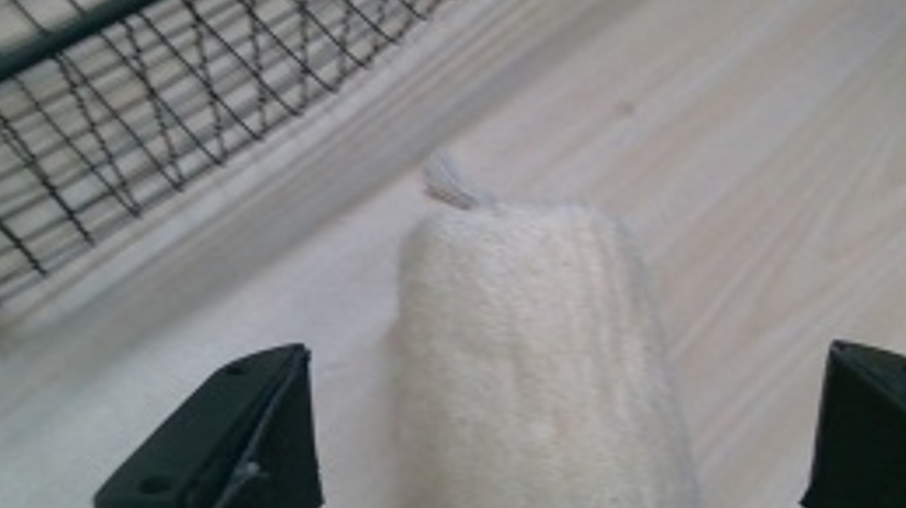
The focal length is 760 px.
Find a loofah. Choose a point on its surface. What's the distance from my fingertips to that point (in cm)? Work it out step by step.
Where the fingertips would meet: at (558, 394), depth: about 11.4 cm
Loofah: at (540, 390), depth: about 15.3 cm
Ahead = object depth - fingertip depth = 15.3 - 11.4 = 3.9 cm
Right of the fingertips: about 0.0 cm
Down from the fingertips: about 0.2 cm
Straight-line distance = sqrt(ahead^2 + right^2 + down^2) = sqrt(3.9^2 + 0.0^2 + 0.2^2) = 3.9 cm
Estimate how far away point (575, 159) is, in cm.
23.8
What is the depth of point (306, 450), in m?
0.095
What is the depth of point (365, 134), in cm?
22.4
